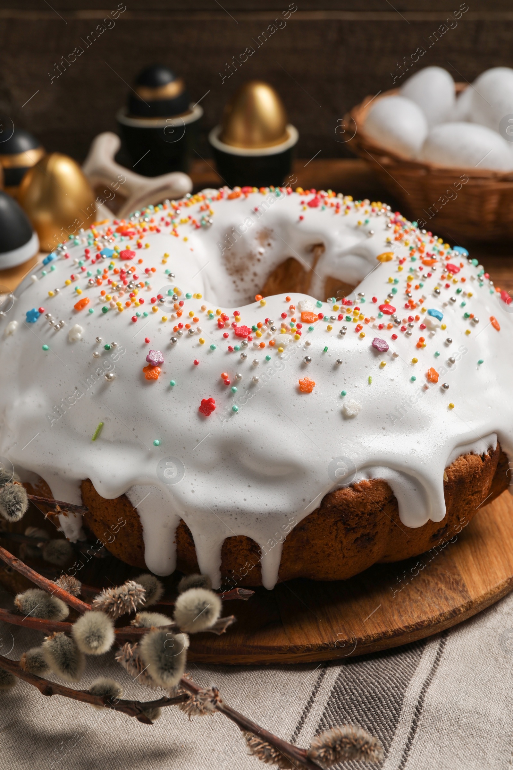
1. Now determine: the black egg cup at x=254, y=162 or the surface at x=371, y=384, which is farther from the camera?
black egg cup at x=254, y=162
2. Estimate the true distance between the white egg at x=397, y=125 and the black egg cup at x=254, y=162. Use mm. Number only.
100
3. Depth to the surface at x=107, y=498, please. Use mm. Number only.
505
4. Give me the depth of the golden painted egg at x=57, y=199. Use mm. Number only.
678
5. Which of the white egg at x=397, y=125 and the surface at x=101, y=277 is the camera farther from?
white egg at x=397, y=125
6. If I'm looking through this camera, how far away is the surface at x=94, y=274? Use mm. Number only.
548
7. Estimate the true distance between the surface at x=94, y=274 and the golden painted egg at x=57, y=199. Use mm. Number only.
148
